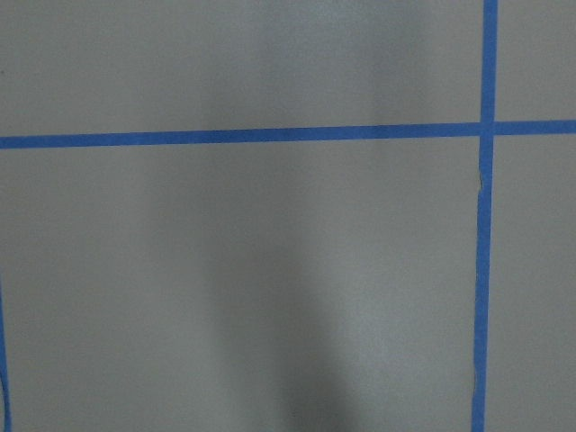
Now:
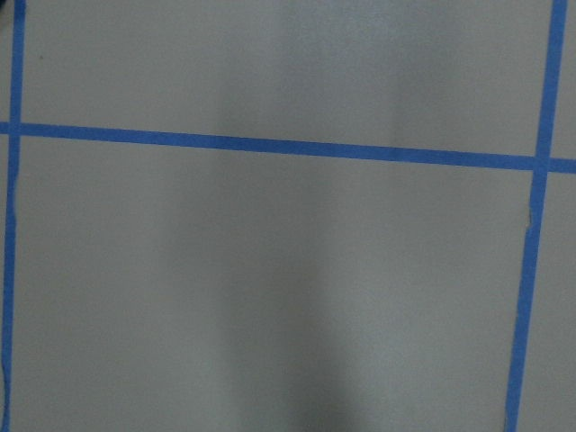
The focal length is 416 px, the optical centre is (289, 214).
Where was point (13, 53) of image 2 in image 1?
out of view
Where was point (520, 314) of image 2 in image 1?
[480, 273]
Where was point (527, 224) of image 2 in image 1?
[479, 187]
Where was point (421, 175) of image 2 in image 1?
[375, 150]
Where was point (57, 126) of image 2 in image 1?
[29, 136]
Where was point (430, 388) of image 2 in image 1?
[402, 350]
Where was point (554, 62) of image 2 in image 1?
[491, 29]
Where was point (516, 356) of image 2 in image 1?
[480, 313]
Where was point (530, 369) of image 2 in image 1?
[494, 324]
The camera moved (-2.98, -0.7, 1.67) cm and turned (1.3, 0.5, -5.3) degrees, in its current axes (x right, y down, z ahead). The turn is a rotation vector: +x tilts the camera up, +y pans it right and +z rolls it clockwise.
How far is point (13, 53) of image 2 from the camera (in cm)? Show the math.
In image 1: out of view, so can't triangulate
Depth by eye ≈ 33.4 cm
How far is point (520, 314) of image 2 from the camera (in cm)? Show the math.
In image 1: (480, 273)
Lens distortion: small
Without the rotation = (480, 273) rotated by (-1.3, -0.5, 5.3) degrees = (470, 300)
Disparity in x = 470 - 520 = -50 px
Pixels from centre = 470 - 289 = 181 px
Depth = (focal length * move right - pixels from centre * move ahead) / disparity = (416 * (-2.98) - 181 * 1.67) / (-50) = (-1239.68 - 302.27) / (-50) = -1541.95 / (-50) = 30.8 cm
